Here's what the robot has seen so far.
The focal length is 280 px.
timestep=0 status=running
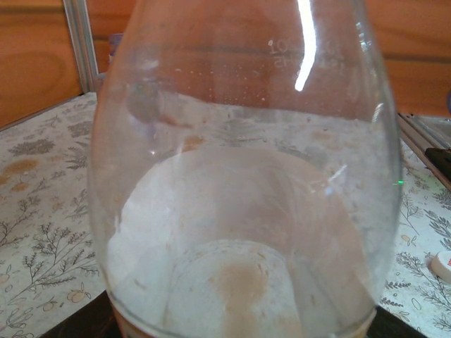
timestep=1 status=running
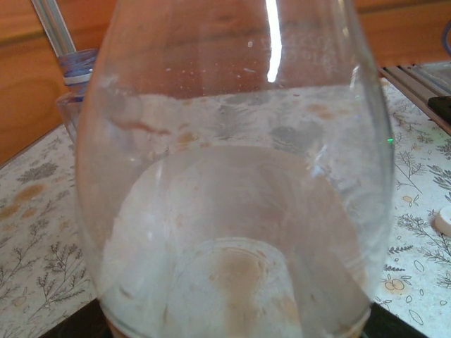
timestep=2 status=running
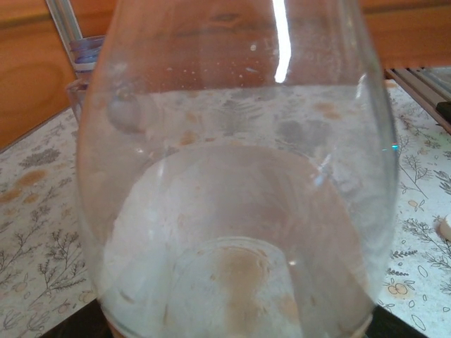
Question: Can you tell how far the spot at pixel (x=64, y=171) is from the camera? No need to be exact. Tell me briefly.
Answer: It's 40 cm away.

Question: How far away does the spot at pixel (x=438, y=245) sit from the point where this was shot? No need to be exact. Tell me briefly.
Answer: Its depth is about 23 cm.

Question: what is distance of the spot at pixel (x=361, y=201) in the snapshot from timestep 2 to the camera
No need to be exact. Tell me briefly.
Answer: The depth is 25 cm.

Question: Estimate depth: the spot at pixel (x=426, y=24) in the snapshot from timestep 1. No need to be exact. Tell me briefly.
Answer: Close to 56 cm.

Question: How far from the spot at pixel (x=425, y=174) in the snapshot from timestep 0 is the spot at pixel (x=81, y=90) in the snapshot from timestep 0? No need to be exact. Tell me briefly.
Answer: Approximately 79 cm.

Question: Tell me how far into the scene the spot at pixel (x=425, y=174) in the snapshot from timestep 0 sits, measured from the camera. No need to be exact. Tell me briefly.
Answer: 40 cm, roughly.

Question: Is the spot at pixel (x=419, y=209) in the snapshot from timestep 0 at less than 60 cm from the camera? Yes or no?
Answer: yes

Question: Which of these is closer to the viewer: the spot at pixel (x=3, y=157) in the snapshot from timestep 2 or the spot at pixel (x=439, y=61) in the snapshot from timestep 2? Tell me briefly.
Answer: The spot at pixel (x=3, y=157) in the snapshot from timestep 2 is closest.

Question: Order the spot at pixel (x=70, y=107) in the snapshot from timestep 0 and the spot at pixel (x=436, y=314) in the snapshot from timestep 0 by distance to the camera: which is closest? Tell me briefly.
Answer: The spot at pixel (x=436, y=314) in the snapshot from timestep 0 is nearer the lens.

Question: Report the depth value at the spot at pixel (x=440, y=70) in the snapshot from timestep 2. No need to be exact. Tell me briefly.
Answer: It's 57 cm away.

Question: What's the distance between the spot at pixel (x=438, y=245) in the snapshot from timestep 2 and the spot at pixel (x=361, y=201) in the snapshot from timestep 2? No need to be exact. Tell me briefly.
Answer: Approximately 7 cm.

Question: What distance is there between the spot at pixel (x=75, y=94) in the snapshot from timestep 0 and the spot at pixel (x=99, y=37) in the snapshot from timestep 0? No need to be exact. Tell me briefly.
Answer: Best guess: 16 cm.

